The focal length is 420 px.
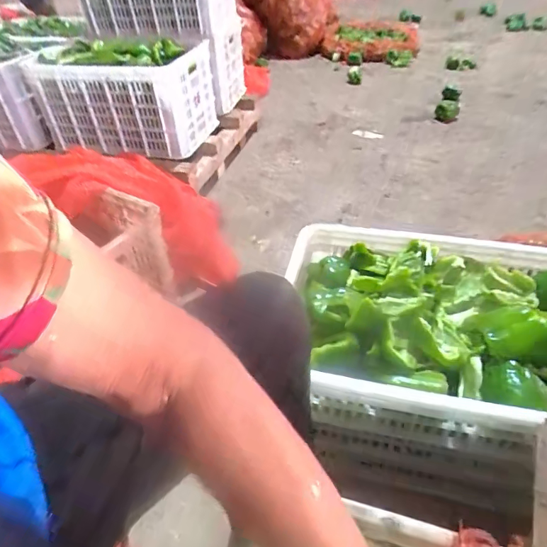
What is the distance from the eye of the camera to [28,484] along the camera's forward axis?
1.069ft

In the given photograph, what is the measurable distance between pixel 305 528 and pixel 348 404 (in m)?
0.38

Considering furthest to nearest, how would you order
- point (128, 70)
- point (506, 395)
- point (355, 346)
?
point (128, 70)
point (355, 346)
point (506, 395)

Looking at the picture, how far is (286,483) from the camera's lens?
239 mm

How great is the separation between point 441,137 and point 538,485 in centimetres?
178.8

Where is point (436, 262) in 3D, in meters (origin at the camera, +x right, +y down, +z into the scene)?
(0.292, -0.020, 0.745)

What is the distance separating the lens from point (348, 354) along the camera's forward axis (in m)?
0.63

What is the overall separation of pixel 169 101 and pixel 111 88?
0.564ft

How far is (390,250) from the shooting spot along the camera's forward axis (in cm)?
78.2

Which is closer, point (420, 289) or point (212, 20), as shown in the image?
point (420, 289)

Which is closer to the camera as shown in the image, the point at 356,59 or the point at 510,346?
the point at 510,346

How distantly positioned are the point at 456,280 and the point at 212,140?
100.1cm

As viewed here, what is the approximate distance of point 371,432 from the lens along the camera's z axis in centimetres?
63.3

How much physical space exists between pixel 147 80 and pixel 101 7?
38.6 centimetres

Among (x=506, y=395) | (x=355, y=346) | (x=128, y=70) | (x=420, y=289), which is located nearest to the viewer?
(x=506, y=395)

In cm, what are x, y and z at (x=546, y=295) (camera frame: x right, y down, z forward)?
(47.0, 3.8, 71.7)

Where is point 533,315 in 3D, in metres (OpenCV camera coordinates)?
(0.358, 0.058, 0.575)

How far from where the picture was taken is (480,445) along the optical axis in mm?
597

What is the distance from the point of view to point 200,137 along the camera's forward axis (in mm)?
1369

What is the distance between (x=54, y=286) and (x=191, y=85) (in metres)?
1.23

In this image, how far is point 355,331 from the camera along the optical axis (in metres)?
0.64

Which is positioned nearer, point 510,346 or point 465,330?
point 510,346

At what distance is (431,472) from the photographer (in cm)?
66.6
